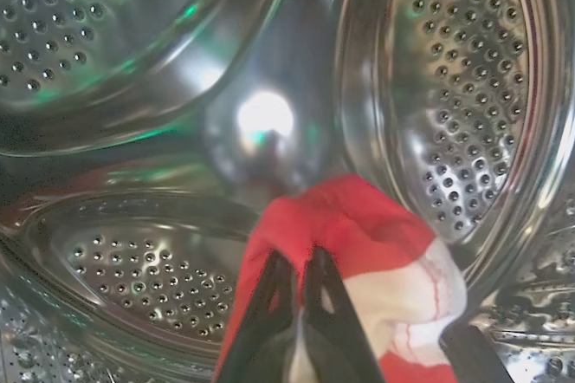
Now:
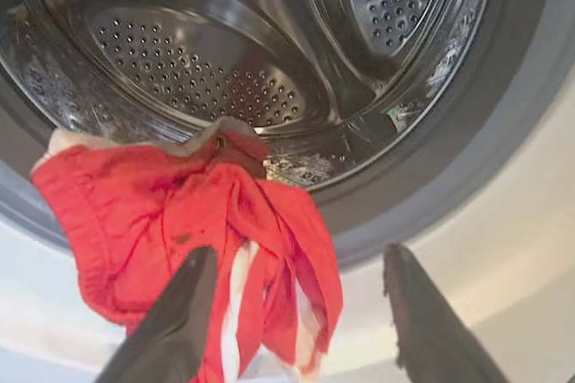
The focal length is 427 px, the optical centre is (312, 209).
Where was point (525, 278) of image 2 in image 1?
out of view
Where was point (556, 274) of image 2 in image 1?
out of view
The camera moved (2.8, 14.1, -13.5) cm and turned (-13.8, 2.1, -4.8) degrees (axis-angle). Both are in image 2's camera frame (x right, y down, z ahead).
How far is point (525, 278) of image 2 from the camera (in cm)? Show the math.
In image 1: out of view, so can't triangulate
Depth ≈ 27.0 cm
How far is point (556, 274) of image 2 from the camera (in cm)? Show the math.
In image 1: out of view, so can't triangulate
Depth ≈ 26.3 cm
